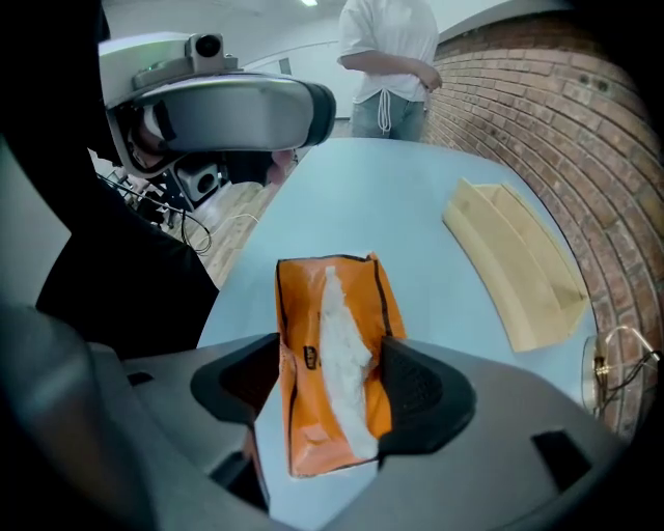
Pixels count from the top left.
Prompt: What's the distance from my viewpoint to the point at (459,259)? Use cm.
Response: 20.0 cm

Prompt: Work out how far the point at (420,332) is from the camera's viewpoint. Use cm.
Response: 16.0 cm

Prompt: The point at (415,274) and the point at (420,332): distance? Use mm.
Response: 77 mm

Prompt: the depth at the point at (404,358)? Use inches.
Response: 2.4 in

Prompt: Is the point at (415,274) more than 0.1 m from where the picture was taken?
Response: yes

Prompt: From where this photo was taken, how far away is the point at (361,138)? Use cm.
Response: 47.7 cm

